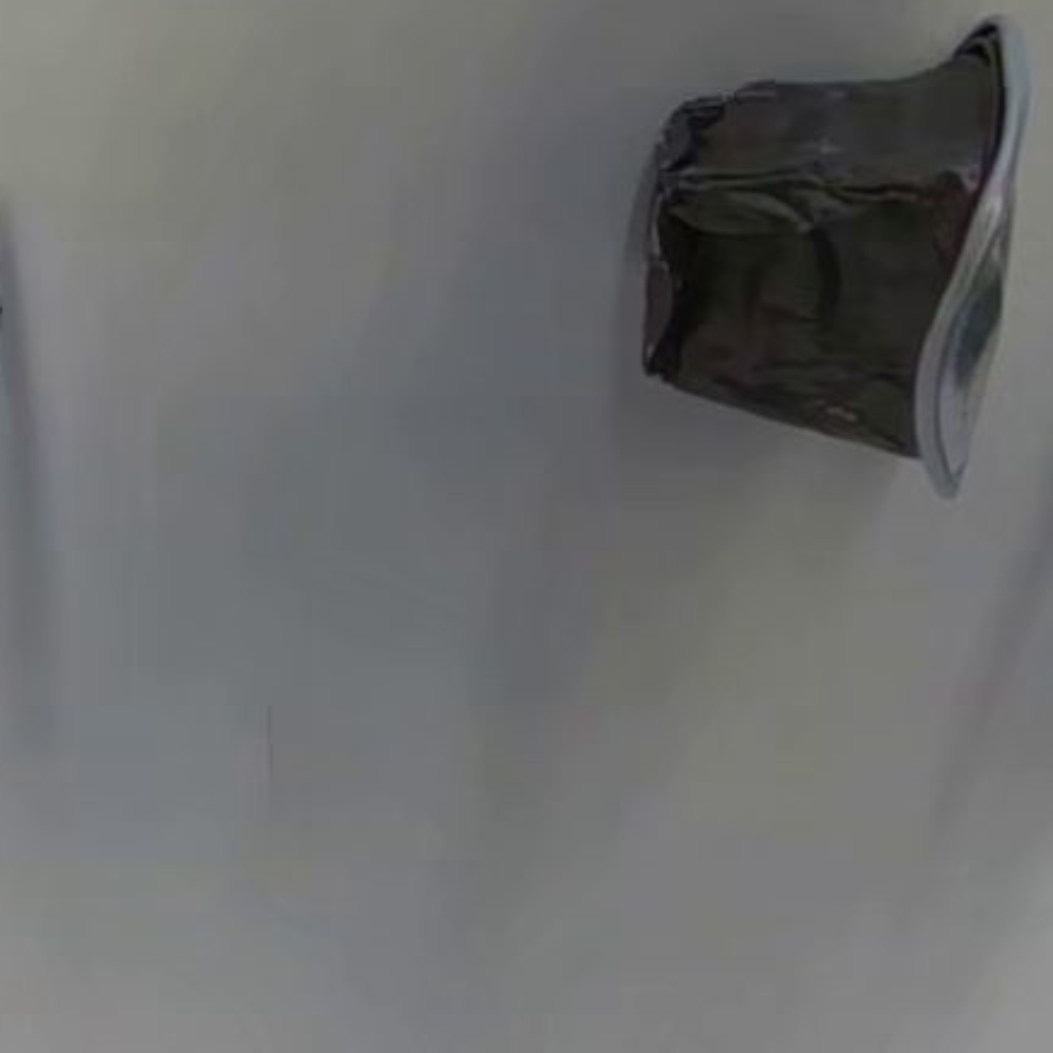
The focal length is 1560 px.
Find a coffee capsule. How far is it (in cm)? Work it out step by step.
Position in the image: (829, 252)
Edge pixels: (645, 172), (1005, 266)
Size in the image = sqrt((1005 - 645)^2 + (266 - 172)^2) = 372 px
Real size: about 2.7 cm
Distance from the camera = focal length * real size / size in the image = 1560 * 2.7 / 372 = 11.3 cm
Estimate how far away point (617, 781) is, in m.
0.167
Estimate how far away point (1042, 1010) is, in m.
0.192
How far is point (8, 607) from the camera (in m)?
0.152
